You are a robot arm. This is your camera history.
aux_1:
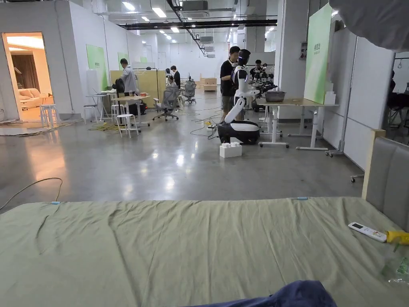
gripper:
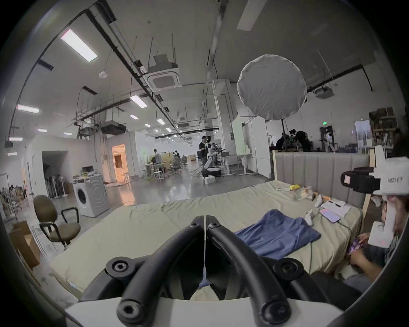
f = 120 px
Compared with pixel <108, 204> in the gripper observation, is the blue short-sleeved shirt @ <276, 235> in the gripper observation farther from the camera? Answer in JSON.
{"result": false}
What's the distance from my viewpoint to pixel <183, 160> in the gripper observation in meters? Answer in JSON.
{"result_m": 7.32}
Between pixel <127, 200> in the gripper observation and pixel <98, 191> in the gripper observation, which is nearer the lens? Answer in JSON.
{"result": "pixel <98, 191> in the gripper observation"}
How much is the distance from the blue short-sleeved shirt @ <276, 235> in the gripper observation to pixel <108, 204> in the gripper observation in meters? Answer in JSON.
{"result_m": 3.18}
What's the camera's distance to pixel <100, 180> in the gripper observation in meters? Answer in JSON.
{"result_m": 2.03}
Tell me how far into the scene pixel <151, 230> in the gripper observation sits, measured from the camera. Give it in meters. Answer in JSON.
{"result_m": 0.70}
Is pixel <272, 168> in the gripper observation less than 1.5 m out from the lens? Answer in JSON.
{"result": false}
